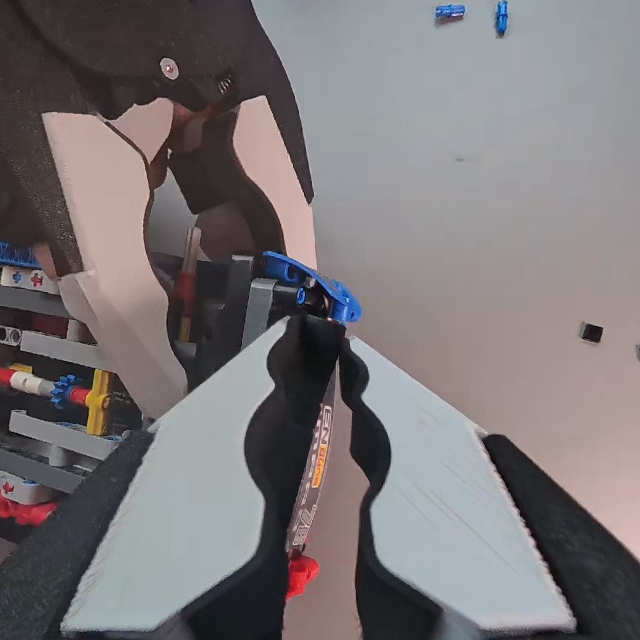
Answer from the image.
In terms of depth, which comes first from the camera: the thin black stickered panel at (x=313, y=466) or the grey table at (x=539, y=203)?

thin black stickered panel

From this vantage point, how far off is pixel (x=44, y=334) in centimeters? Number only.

19.6

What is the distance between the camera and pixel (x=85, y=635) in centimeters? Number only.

5.8

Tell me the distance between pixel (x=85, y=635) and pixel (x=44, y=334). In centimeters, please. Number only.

16.0

